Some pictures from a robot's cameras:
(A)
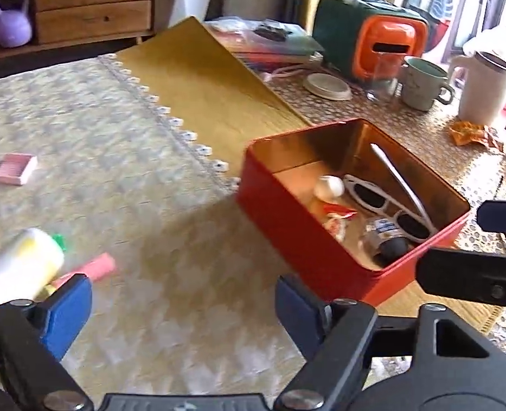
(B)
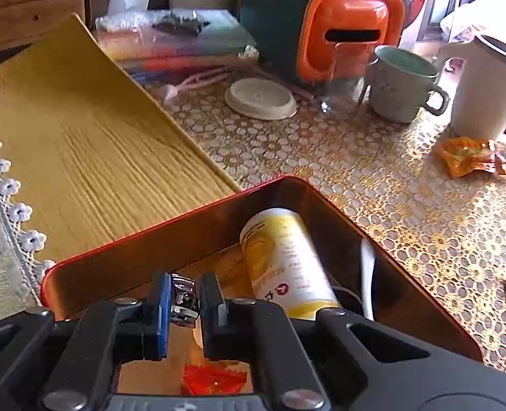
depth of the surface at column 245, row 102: 44.1 centimetres
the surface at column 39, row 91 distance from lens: 41.2 centimetres
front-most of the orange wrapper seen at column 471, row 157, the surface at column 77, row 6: the orange wrapper seen at column 471, row 157
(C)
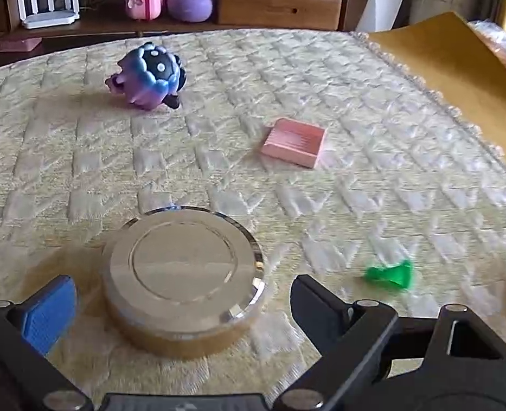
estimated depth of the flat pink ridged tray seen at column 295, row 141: 30.0 centimetres
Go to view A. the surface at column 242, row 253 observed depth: 36.5 centimetres
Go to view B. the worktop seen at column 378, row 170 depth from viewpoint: 40.6 centimetres
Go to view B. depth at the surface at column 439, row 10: 216.0 centimetres
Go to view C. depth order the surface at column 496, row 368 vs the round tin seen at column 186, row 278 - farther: the round tin seen at column 186, row 278
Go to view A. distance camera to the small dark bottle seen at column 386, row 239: 37.8 centimetres
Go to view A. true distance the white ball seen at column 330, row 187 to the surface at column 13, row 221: 31.4 centimetres
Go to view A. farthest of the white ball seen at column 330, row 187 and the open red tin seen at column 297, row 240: the white ball
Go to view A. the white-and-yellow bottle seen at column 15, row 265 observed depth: 25.8 centimetres
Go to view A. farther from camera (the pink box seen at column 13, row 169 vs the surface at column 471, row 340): the pink box seen at column 13, row 169
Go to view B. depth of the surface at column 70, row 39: 43.3 centimetres
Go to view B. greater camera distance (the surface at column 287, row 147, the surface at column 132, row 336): the surface at column 287, row 147
